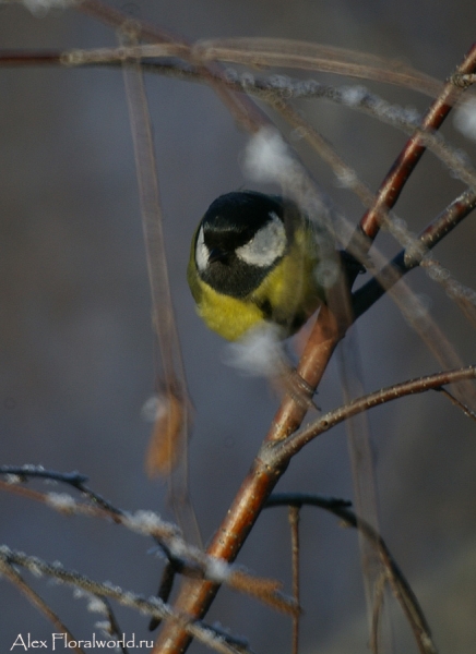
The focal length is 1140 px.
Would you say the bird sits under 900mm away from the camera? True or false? true
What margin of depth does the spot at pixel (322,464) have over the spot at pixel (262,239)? By about 248mm.
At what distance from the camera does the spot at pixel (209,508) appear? The depth is 738mm.
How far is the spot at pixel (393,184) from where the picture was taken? I'd say 403mm.
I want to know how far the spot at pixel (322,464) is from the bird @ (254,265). That's roughly 279mm.
